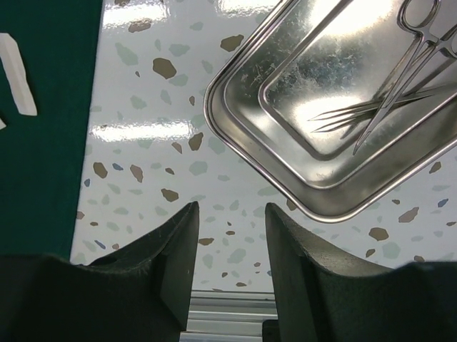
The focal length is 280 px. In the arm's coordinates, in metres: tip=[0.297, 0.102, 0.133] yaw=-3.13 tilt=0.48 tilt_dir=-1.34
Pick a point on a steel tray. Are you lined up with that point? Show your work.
Steel tray: at (229, 132)
Going straight down, the gripper lands at: (244, 158)
Error right in the picture ≈ -0.013 m
Error up in the picture ≈ 0.017 m
Picture right, in the arm's axes = (cos(yaw), sin(yaw)) = (cos(-3.13), sin(-3.13)) = (-1.000, -0.012)
Picture up, in the arm's axes = (-sin(yaw), cos(yaw)) = (0.012, -1.000)
Move = error right × picture right + error up × picture up = -0.013 × (-1.000, -0.012) + 0.017 × (0.012, -1.000) = (0.013, -0.017) m
Goal = tip + move = (0.297, 0.102) + (0.013, -0.017) = (0.310, 0.085) m
Distance to move = √(0.013² + (-0.017)²) = 0.021 m
Lined up (within 0.02 m)? 0.021 ≥ 0.02, so no
